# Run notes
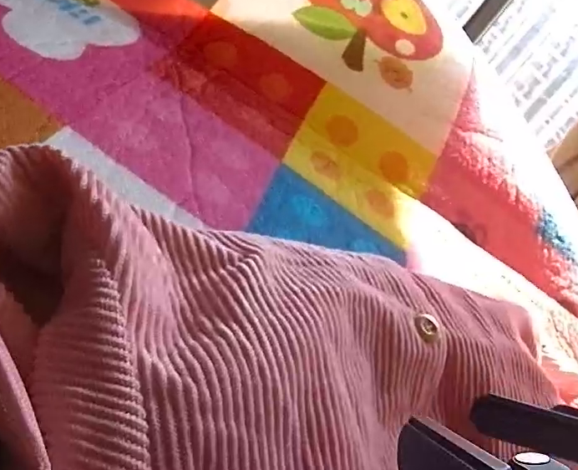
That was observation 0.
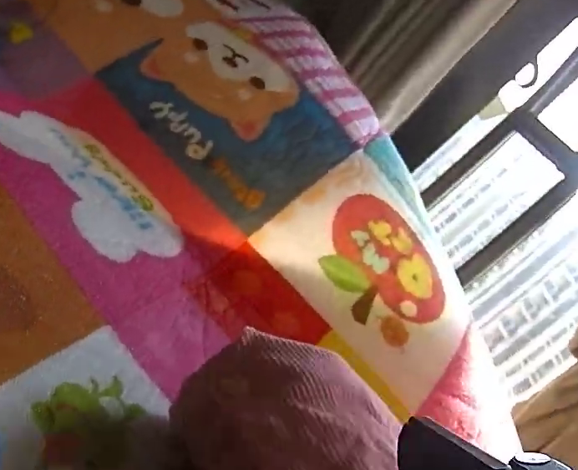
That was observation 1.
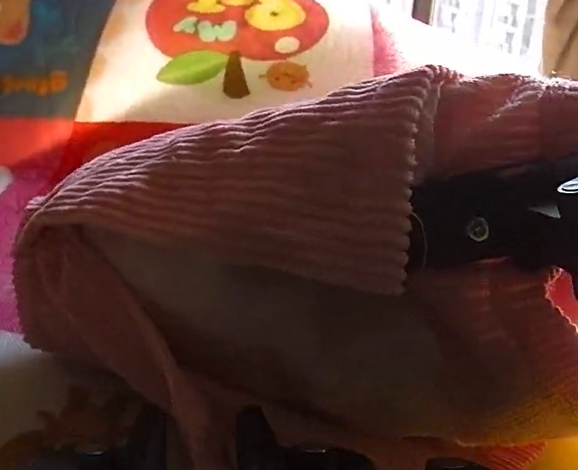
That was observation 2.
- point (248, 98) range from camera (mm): 400
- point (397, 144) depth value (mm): 108
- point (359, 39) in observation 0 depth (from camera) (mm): 457
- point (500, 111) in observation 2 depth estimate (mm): 116
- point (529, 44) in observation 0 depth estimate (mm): 2653
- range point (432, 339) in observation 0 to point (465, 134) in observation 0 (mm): 283
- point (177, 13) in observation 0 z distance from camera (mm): 415
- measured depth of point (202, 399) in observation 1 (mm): 280
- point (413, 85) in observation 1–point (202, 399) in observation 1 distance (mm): 942
